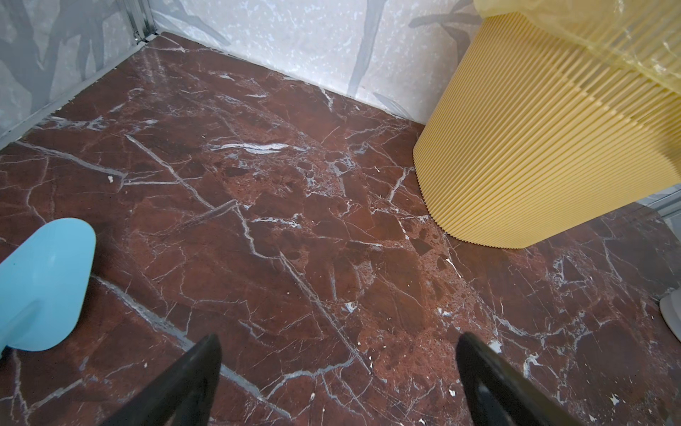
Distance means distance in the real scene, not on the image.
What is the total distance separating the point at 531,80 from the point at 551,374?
0.298 m

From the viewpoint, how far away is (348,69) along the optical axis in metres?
0.457

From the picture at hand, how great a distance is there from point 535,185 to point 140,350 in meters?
0.376

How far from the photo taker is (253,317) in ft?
0.722

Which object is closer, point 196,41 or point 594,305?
point 594,305

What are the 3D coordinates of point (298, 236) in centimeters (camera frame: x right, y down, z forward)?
(-4.7, 2.6, 27.5)

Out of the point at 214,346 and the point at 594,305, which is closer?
the point at 214,346

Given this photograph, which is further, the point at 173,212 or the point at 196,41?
the point at 196,41

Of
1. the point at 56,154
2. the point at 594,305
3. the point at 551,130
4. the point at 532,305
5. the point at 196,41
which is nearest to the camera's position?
the point at 551,130

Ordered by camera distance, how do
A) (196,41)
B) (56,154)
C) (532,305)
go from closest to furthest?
(56,154) → (532,305) → (196,41)

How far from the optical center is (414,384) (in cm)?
22.8

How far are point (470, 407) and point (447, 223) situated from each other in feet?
0.881

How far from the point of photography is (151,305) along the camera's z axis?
0.670 ft

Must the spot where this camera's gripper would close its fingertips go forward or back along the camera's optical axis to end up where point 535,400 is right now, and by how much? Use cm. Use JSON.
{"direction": "back", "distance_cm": 3.3}

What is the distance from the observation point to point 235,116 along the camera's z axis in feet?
1.143

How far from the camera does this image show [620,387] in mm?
288

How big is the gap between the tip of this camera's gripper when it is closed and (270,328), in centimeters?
14.8

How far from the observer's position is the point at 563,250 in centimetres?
39.4

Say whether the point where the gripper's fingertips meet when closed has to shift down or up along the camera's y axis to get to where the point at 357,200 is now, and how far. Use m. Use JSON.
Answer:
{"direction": "up", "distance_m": 0.066}

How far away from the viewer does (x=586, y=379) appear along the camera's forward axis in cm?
28.1

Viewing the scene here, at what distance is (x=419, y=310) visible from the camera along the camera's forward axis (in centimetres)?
26.9

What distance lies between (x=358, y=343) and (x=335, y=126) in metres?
0.303

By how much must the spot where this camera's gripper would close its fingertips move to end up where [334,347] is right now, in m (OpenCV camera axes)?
(-0.004, 0.068, 0.131)

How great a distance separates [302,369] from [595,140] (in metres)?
0.299

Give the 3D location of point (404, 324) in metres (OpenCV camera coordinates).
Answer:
(0.070, 0.112, 0.255)

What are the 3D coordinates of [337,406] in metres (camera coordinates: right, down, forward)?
(-0.001, 0.154, 0.203)

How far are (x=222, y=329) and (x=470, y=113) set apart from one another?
1.091 feet
